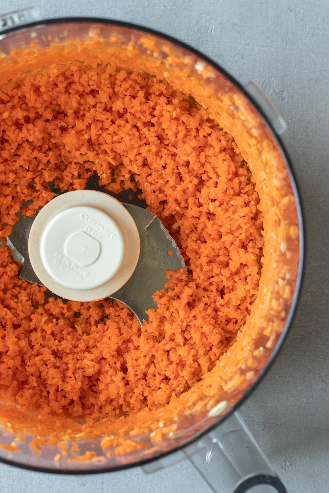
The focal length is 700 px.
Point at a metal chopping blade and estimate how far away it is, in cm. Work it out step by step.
Pixel: (143, 270)
Edges: (5, 243), (186, 267)
Apparent size = √((186 - 5)² + (267 - 243)²) = 183 px
Physical size ≈ 11.0 cm
Distance = focal length · physical size / apparent size = 700 · 11.0 / 183 = 42.1 cm
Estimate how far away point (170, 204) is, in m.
0.408
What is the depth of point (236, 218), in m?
0.390
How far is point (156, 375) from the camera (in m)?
0.395
